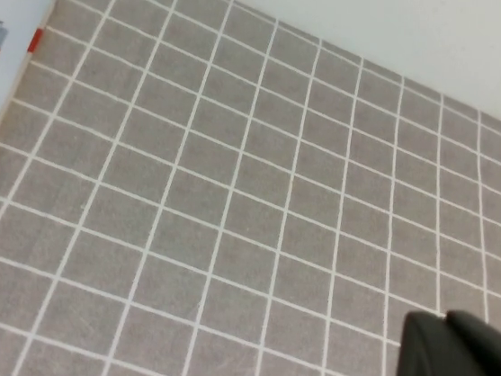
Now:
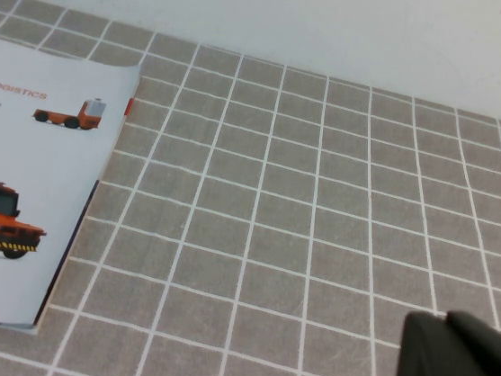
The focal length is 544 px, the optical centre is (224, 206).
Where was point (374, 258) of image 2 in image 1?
[281, 255]
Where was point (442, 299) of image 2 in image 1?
[337, 304]
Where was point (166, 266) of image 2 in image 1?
[57, 256]
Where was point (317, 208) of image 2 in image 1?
[235, 192]
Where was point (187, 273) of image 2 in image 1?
[80, 265]
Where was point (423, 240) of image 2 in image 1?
[333, 237]
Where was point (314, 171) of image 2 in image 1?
[239, 145]
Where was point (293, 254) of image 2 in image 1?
[199, 247]
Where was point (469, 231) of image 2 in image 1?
[380, 228]
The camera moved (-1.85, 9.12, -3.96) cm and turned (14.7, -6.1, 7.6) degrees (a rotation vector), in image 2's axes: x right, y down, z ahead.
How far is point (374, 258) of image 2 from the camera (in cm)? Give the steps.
Same point in image 1: (281, 255)
Lens distortion: small
With the camera's turn undone = (281, 255) rotated by (-14.7, 6.1, -7.6) degrees = (362, 391)
Shift in y = 391 - 258 = 133 px
Pixels from centre = 391 - 206 = 185 px
Depth = (focal length × move down - pixels from centre × move ahead) / shift = (544 × 9.12 - 185 × (-3.96)) / 133 = (4961.28 - (-732.6)) / 133 = 5693.88 / 133 = 42.8 cm
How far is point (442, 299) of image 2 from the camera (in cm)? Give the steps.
Same point in image 1: (337, 304)
Lens distortion: small
With the camera's turn undone = (337, 304) rotated by (-14.7, 6.1, -7.6) degrees = (435, 442)
Shift in y = 442 - 299 = 143 px
Pixels from centre = 442 - 206 = 236 px
Depth = (focal length × move down - pixels from centre × move ahead) / shift = (544 × 9.12 - 236 × (-3.96)) / 143 = (4961.28 - (-934.56)) / 143 = 5895.84 / 143 = 41.2 cm
